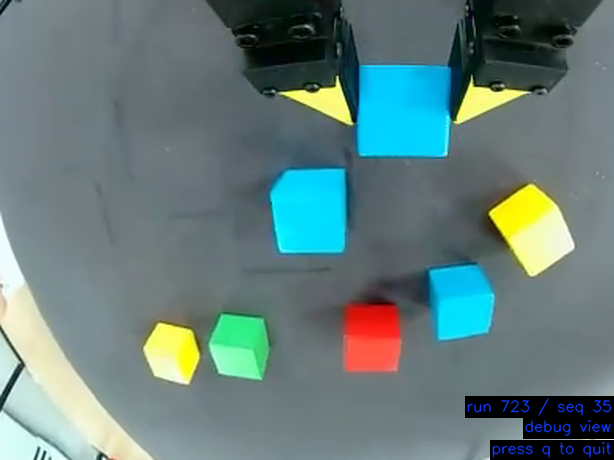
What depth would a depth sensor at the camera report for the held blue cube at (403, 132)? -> 3.7 inches
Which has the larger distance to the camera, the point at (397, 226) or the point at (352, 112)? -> the point at (397, 226)
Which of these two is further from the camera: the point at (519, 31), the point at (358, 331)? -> the point at (358, 331)
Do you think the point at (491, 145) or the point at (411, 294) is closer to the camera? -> the point at (491, 145)
